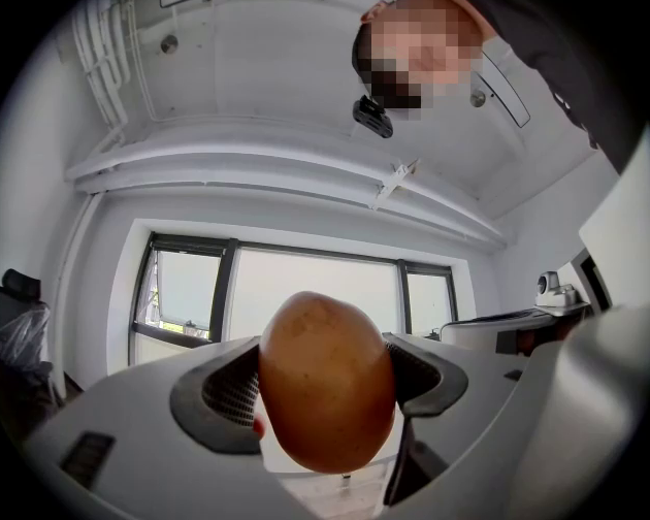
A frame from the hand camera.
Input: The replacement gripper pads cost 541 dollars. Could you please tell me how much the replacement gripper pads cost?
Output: 541 dollars
Input: How far into the scene is the spot at (199, 251), counting from the camera?
Output: 3.7 ft
Input: In terms of distance to the camera, which is greater: the spot at (425, 226) or the potato @ (326, 384)?
Output: the spot at (425, 226)
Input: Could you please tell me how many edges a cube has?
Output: A cube has twelve edges.
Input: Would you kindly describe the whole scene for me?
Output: This is a wide-angle indoor view of a white room with dark-framed windows and pipes running along the walls and ceiling. In the foreground, a gripper with dark jaws holds a brown, rounded object. A person in dark clothing, whose face is pixelated, appears at the top of the view.
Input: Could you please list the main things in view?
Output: Brown rounded object, gripper jaws, windows, pipes, person
Input: Please tell me the depth of the spot at (368, 306) as seen from the camera.
Output: 4.7 ft
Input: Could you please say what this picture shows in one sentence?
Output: A gripper holds a smooth, brown, rounded object in a white room, with a person leaning in from above.
Input: Depth estimate for the spot at (432, 290), please.
Output: 5.3 ft
